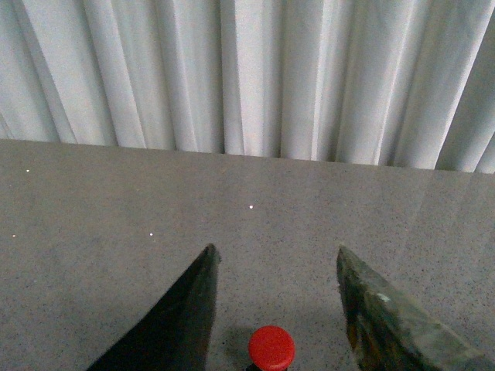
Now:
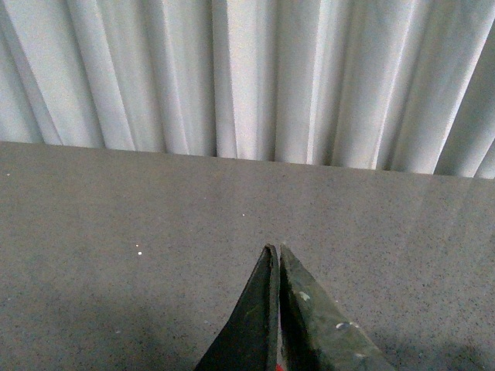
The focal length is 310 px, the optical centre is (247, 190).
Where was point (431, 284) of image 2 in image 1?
[430, 270]
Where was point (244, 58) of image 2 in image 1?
[251, 58]
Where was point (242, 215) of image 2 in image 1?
[250, 207]
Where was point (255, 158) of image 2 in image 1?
[262, 155]
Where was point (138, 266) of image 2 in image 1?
[153, 252]
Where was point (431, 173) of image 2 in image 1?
[433, 168]
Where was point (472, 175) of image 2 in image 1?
[472, 170]
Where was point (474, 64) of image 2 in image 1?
[472, 62]
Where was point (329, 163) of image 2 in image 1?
[333, 159]
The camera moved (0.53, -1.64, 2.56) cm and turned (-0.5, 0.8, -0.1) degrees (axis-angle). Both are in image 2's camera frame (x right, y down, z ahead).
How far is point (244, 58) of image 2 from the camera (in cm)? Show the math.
Match in image 1: (251, 58)
Lens distortion: small
With the camera's turn undone = (251, 58) rotated by (0.5, -0.8, 0.1) degrees = (247, 55)
Shift in x = 247 - 244 = 3 px, too small to triangulate
Estimated depth: about 55.8 cm
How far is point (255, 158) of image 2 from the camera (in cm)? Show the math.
Match in image 1: (262, 155)
Lens distortion: small
With the camera's turn undone = (262, 155) rotated by (0.5, -0.8, 0.1) degrees = (258, 152)
Shift in y = 152 - 158 = -6 px, too small to triangulate
Estimated depth: about 68.5 cm
